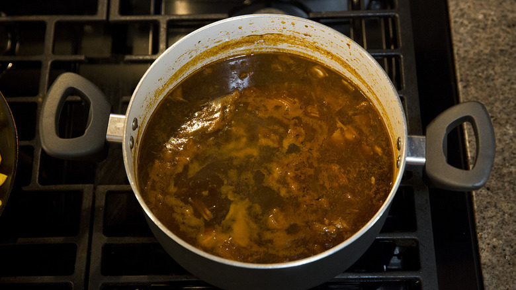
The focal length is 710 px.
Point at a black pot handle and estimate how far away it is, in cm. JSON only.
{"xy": [440, 153], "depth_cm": 65.1}
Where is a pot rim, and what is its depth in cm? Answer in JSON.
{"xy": [281, 264], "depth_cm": 59.8}
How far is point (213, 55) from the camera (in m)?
0.754
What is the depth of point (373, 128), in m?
0.722
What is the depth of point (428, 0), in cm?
81.6
